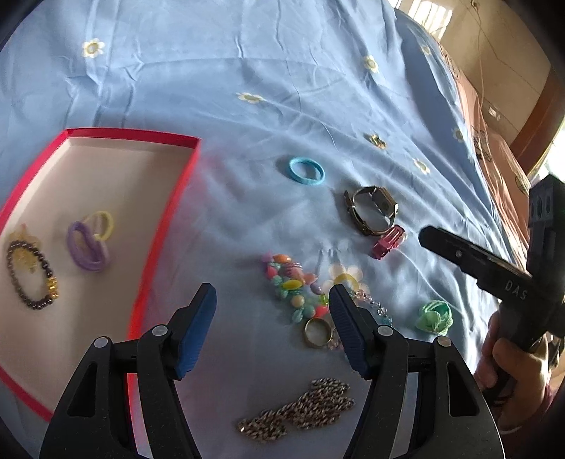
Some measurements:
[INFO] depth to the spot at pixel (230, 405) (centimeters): 11
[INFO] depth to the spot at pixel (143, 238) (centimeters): 16
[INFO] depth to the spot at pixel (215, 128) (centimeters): 24
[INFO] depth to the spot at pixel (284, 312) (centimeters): 15
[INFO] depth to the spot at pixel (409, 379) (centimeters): 12
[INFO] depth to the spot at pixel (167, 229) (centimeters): 17
